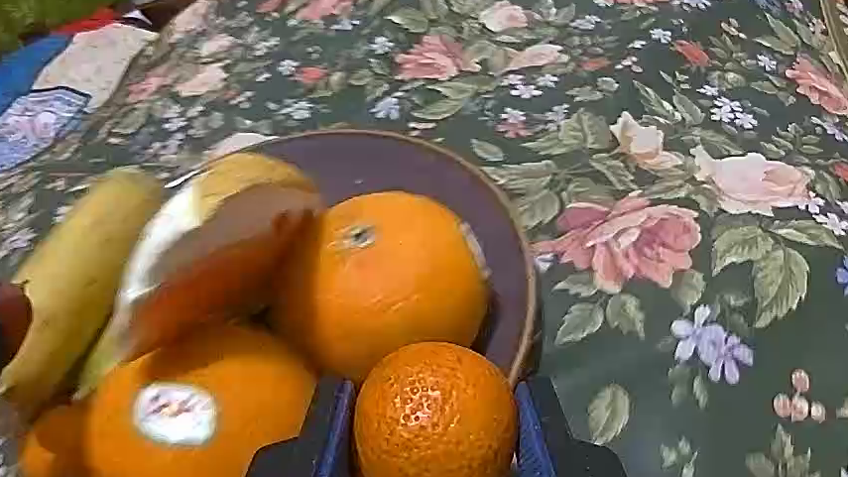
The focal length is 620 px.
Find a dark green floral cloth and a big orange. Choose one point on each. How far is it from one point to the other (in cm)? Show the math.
Dark green floral cloth: at (774, 286), depth ≈ 18.5 cm
Big orange: at (383, 273), depth ≈ 16.1 cm
Offset in the image plane ≈ 12.9 cm
Depth offset = 18.5 - 16.1 = 2.4 cm
Straight-line distance = √(offset in the image plane² + depth offset²) = √(12.9² + 2.4²) = 13.1 cm
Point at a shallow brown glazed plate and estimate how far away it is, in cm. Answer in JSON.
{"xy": [349, 161], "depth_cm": 25.6}
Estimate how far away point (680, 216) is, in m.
0.22
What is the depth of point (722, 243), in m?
0.20
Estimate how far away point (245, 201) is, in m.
0.13
